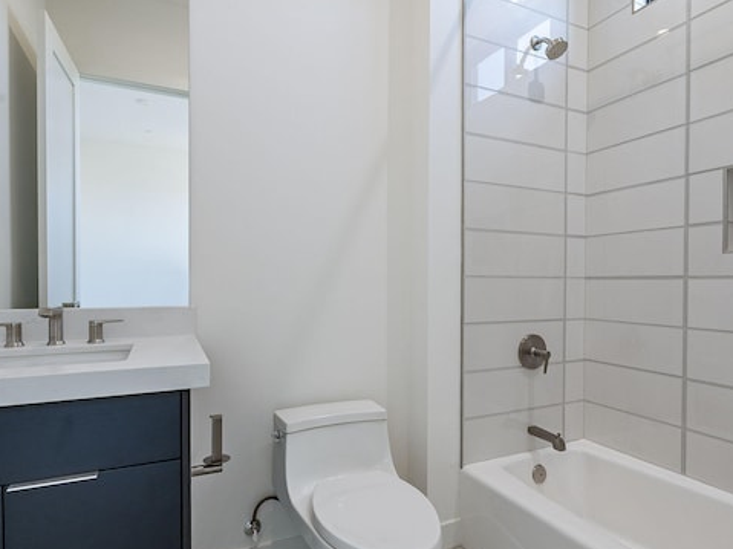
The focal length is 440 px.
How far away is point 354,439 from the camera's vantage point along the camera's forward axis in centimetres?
161

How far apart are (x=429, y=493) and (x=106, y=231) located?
4.99 ft

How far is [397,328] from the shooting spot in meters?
1.88

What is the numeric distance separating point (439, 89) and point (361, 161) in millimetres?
413

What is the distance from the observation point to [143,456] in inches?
37.8

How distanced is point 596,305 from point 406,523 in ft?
4.43

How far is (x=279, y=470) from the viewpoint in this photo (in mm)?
1566

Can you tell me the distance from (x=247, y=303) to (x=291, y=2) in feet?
3.83

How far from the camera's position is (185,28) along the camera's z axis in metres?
1.54

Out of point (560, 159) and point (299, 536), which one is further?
point (560, 159)

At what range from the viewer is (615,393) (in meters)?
1.96

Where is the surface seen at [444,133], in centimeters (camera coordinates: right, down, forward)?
(31, -56, 176)

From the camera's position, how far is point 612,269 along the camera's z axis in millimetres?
1969

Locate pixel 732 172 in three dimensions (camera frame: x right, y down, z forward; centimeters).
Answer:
(129, -36, 158)

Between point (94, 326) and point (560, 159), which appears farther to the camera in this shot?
point (560, 159)

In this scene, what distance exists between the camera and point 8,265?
4.61 feet

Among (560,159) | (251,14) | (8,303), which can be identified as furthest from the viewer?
(560,159)

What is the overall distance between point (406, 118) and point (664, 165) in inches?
41.0

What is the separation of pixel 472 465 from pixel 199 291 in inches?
49.9

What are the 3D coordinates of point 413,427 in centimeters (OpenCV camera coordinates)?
(20, 63, 184)

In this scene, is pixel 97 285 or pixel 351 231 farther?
pixel 351 231

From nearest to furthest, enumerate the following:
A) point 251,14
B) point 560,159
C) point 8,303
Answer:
point 8,303 → point 251,14 → point 560,159

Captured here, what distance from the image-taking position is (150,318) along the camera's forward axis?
151cm
